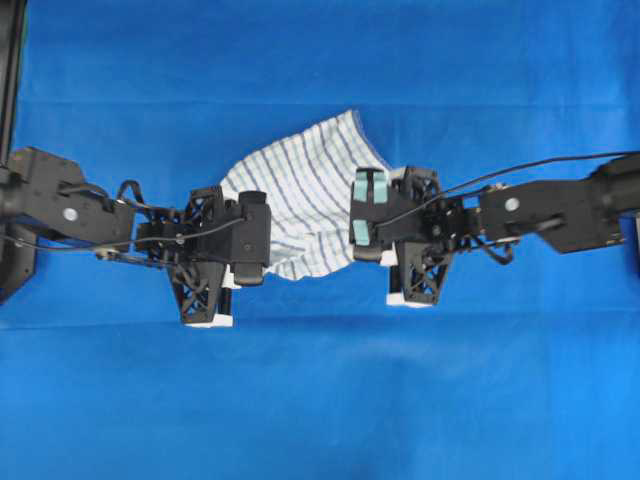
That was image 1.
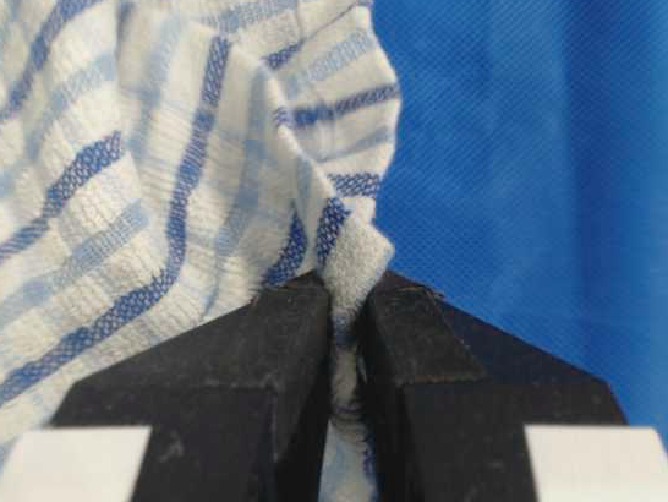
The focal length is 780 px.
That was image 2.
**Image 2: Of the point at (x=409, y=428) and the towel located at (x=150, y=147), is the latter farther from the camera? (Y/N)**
Y.

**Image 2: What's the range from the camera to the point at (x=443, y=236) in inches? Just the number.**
7.1

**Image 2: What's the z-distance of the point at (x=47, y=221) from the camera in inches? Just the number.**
6.4

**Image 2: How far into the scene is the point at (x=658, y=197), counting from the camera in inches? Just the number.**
7.1

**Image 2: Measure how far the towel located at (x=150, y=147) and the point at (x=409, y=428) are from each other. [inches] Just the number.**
4.2

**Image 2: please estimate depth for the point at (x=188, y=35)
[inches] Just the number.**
6.7

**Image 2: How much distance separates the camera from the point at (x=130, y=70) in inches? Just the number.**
6.7

